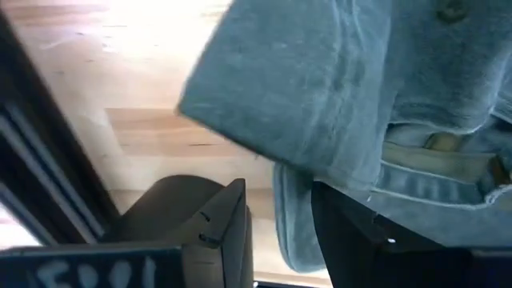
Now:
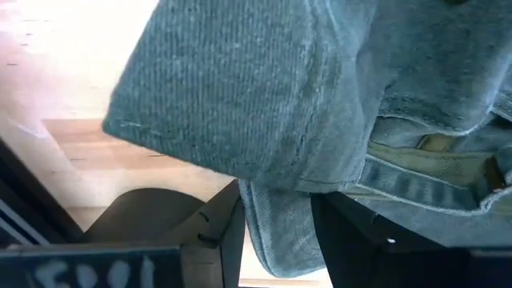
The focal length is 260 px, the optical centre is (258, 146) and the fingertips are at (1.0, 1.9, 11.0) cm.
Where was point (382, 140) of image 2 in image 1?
[394, 140]
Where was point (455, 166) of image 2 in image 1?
[461, 165]
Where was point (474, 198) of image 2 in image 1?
[479, 192]
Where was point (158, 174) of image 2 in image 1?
[194, 163]
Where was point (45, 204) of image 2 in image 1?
[96, 184]
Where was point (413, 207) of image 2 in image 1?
[421, 204]
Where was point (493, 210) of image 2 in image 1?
[497, 203]
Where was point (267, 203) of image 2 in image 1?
[294, 191]
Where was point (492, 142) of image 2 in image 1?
[495, 143]
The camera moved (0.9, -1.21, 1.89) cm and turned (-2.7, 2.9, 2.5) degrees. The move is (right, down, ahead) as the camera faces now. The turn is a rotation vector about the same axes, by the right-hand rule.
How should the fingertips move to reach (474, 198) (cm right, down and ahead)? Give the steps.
In image 1: (479, 192)
Lens distortion: small
With the camera's turn undone = (479, 192) rotated by (2.7, -2.9, -2.5) degrees = (457, 169)
Disparity in y = 169 - 198 = -29 px
Pixels from centre = 169 - 146 = 23 px
Depth = (focal length · move down - pixels from centre · move ahead) / disparity = (260 · (-1.21) - 23 · 1.89) / (-29) = (-314.6 - 43.47) / (-29) = -358.07 / (-29) = 12.3 cm
Right of the camera ≈ 10.4 cm
Down from the camera ≈ 2.5 cm
From the fingertips = (right, down, depth) - fingertips = (10.4, 2.5, 12.3) - (1.0, 1.9, 11.0) = (9.4, 0.6, 1.3) cm
Would the fingertips close on that exact spot? no
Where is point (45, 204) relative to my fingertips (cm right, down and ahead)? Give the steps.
In image 1: (96, 184)
Lens distortion: small
With the camera's turn undone = (96, 184) rotated by (2.7, -2.9, -2.5) degrees = (80, 180)
Disparity in x = 80 - 45 = 35 px
Pixels from centre = 80 - 258 = -178 px
Depth = (focal length · move right - pixels from centre · move ahead) / disparity = (260 · 0.9 - (-178) · 1.89) / 35 = (234 - (-336.42)) / 35 = 570.42 / 35 = 16.3 cm
Right of the camera ≈ -13.6 cm
Down from the camera ≈ 3.7 cm
From the fingertips = (right, down, depth) - fingertips = (-13.6, 3.7, 16.3) - (1.0, 1.9, 11.0) = (-14.6, 1.8, 5.3) cm
Would the fingertips close on that exact spot? no
